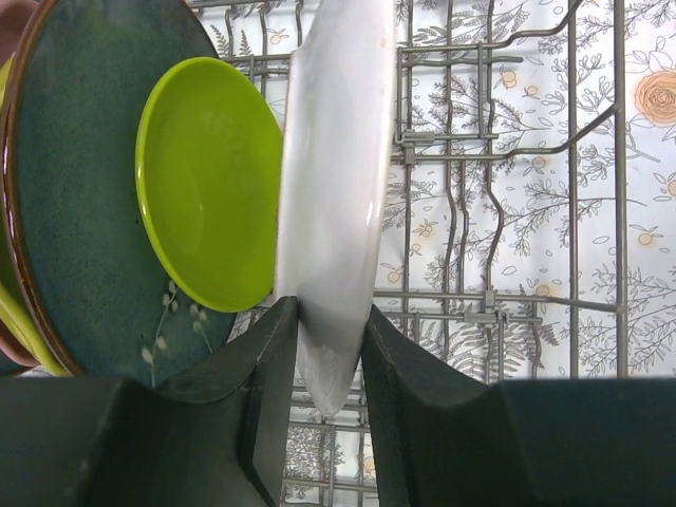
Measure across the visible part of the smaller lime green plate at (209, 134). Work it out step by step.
Physical size ≈ 13.7 cm
Opposite edges: (199, 302), (214, 59)
Apparent size = √((214 − 199)² + (302 − 59)²) = 243 px
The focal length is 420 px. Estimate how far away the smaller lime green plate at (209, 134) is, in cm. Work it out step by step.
Distance = focal length × physical size ÷ apparent size = 420 × 13.7 ÷ 243 = 23.7 cm
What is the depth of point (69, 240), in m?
0.151
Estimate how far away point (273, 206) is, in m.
0.291
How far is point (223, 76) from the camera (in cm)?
24.4
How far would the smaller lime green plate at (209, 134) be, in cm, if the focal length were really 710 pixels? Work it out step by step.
Distance = focal length × physical size ÷ apparent size = 710 × 13.7 ÷ 243 = 40.0 cm
